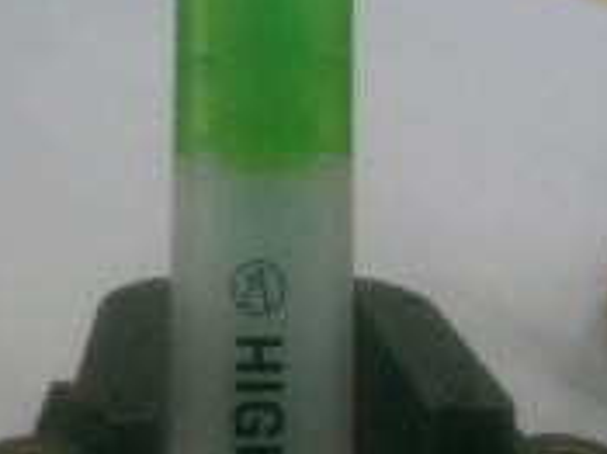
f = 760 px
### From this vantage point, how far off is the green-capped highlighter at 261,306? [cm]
8.2cm

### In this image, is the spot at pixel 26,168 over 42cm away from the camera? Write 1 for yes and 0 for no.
0

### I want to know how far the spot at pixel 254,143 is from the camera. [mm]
83mm

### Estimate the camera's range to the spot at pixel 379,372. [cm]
8.2cm

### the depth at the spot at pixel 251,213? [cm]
8.2cm

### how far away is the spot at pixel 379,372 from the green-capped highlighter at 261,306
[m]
0.015m

